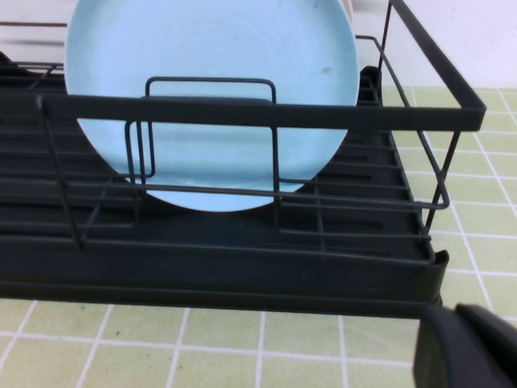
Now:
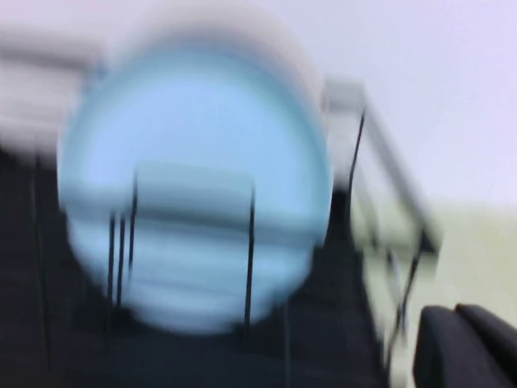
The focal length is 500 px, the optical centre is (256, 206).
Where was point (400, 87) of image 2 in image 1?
out of view
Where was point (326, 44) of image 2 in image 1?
out of view
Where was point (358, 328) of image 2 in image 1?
[393, 195]
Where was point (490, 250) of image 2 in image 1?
out of view
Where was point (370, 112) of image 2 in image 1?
out of view
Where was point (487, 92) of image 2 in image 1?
out of view
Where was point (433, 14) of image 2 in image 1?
out of view
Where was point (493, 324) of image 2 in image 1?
on the gripper
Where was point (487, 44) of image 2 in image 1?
out of view
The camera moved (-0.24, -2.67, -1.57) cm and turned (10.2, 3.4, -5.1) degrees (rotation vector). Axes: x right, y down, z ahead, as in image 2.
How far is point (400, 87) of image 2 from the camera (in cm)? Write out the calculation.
In image 1: out of view, so can't triangulate
Depth ≈ 50.8 cm
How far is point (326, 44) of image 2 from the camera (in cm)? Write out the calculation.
In image 1: out of view, so can't triangulate
Depth ≈ 48.9 cm
